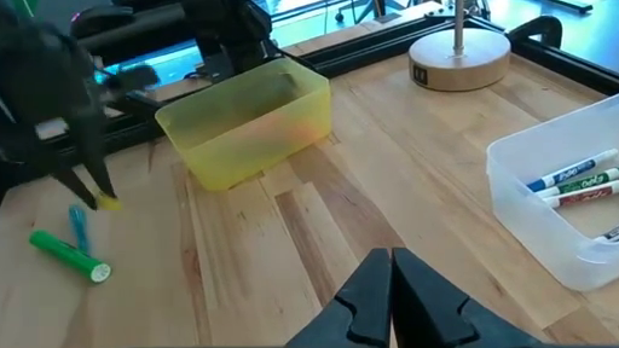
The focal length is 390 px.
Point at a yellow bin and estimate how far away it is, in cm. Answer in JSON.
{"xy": [225, 111], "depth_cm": 51.9}
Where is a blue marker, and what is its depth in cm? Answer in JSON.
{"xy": [548, 181], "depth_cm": 35.9}
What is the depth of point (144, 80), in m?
0.344
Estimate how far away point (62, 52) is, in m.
0.285
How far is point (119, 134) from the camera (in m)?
0.546
